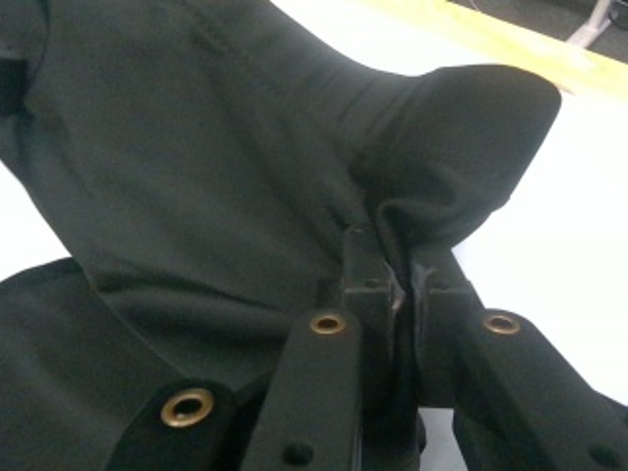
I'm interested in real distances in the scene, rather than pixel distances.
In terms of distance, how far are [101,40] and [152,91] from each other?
22 millimetres

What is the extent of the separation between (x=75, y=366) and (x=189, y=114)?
0.106 m

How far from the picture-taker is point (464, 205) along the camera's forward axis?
96 millimetres

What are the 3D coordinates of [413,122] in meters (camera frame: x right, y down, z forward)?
(0.026, -0.029, 0.109)

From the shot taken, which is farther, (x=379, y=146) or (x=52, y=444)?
(x=52, y=444)

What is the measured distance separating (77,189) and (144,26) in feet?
0.188

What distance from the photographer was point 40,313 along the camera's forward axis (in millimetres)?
186

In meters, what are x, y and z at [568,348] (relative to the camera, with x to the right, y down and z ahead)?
(0.115, 0.051, 0.184)

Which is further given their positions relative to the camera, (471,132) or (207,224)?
(207,224)

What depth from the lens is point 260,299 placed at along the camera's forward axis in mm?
127

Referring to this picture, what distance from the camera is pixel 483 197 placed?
0.316ft

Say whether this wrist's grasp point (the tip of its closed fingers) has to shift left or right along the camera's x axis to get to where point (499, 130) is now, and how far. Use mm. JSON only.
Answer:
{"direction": "right", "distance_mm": 27}

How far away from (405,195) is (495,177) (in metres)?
0.022

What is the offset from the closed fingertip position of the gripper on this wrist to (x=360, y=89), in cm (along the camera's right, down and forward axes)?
(-0.4, -4.8, 1.0)

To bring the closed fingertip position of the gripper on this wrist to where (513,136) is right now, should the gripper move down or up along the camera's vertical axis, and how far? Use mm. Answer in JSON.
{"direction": "up", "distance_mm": 30}

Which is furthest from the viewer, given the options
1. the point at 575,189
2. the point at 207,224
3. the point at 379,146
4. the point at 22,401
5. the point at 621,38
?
the point at 621,38

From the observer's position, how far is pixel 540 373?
5.7 centimetres

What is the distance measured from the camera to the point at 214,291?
0.132 m

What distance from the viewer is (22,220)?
255 mm

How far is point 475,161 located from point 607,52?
1.648 meters

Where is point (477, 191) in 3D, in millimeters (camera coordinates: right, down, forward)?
(38, -10, 96)

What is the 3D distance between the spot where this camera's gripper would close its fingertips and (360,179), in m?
0.022

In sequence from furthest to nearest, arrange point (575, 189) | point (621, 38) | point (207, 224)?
point (621, 38), point (575, 189), point (207, 224)

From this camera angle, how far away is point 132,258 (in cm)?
14.3

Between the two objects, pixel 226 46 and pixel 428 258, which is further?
pixel 226 46

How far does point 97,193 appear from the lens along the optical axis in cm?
14.6

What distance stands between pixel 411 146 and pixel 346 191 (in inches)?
0.84
